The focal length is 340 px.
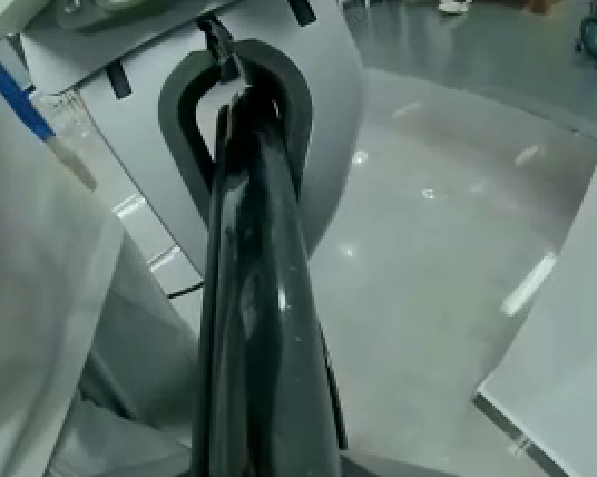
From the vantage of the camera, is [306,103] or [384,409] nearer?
[306,103]

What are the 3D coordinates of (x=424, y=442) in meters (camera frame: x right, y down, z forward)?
(0.359, 0.558, 0.808)

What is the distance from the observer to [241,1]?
0.10m

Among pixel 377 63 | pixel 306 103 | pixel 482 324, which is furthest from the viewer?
pixel 377 63

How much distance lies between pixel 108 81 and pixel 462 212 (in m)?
1.46

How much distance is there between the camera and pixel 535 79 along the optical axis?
1.48 meters

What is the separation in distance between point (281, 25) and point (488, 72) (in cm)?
199.3

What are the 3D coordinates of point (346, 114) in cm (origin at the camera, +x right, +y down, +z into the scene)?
(1.8, -4.6, 12.4)

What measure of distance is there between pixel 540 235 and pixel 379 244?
0.64 m

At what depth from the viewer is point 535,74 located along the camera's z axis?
1524 millimetres

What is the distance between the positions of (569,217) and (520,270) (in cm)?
38.9

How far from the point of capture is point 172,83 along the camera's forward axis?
0.369ft

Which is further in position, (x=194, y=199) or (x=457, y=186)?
(x=457, y=186)

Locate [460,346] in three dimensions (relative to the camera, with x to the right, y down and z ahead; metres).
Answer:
(0.515, 0.331, 0.977)

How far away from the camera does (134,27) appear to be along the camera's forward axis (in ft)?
0.33

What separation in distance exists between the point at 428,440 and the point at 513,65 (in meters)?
1.92

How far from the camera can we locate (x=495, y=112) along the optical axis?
1.42 metres

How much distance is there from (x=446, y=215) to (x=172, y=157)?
1.42m

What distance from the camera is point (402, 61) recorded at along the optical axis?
193.3 cm

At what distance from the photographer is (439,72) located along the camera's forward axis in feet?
5.63

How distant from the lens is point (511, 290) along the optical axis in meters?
1.06

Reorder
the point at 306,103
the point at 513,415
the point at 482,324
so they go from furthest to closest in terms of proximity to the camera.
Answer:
1. the point at 482,324
2. the point at 513,415
3. the point at 306,103

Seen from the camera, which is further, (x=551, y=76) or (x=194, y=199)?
(x=551, y=76)
